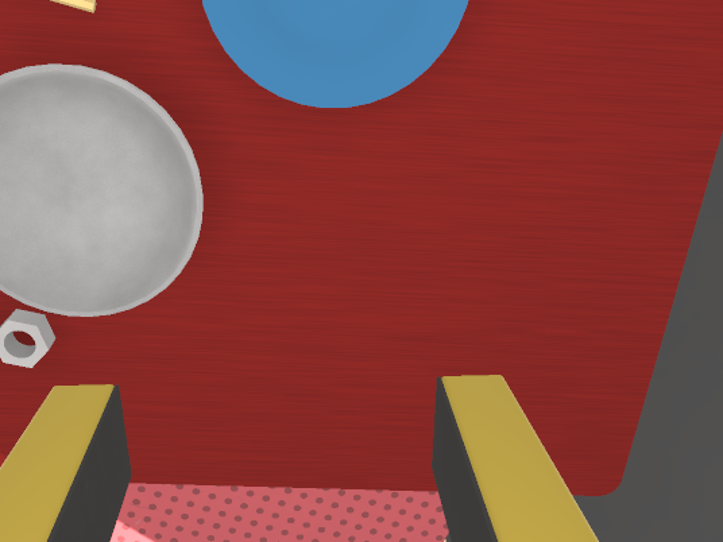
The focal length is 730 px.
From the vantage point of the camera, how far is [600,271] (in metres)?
0.498

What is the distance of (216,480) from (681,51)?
1.380 feet

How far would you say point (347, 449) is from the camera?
53.4 centimetres

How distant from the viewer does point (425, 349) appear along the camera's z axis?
19.97 inches

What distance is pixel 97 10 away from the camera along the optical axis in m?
0.400

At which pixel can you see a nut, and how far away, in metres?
(18, 349), 0.466 metres

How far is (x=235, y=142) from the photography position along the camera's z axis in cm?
43.7

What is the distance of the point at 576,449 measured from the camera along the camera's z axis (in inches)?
21.80

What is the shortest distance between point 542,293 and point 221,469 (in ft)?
0.861

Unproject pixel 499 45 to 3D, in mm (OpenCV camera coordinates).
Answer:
(80, -132, 433)

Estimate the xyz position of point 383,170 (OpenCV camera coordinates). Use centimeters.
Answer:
(1.3, -6.2, 45.4)

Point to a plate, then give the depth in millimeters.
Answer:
(335, 20), 413 millimeters

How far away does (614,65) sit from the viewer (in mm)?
445

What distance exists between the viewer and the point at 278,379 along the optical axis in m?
0.505

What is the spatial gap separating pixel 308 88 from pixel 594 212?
20.2 centimetres

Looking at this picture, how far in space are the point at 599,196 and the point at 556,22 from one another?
0.371ft

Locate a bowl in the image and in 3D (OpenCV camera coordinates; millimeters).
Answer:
[69, 189], at (-179, -50, 433)
